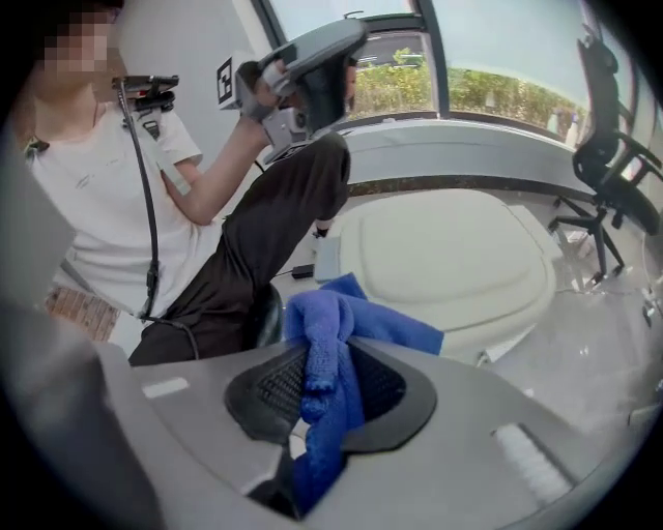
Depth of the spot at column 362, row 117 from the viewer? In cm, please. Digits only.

80.7

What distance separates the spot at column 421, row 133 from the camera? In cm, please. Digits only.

60.7

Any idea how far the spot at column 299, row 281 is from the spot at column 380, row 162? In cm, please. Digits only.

77.8

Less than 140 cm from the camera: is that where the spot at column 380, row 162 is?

Yep.

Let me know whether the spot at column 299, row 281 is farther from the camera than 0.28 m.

Yep.

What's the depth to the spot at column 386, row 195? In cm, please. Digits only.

91.2

